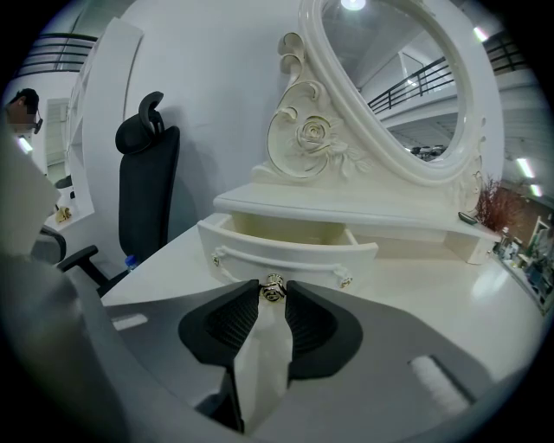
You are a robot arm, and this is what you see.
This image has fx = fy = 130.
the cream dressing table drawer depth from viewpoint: 10 cm
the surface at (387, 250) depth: 21 cm
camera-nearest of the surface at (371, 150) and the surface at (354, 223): the surface at (354, 223)
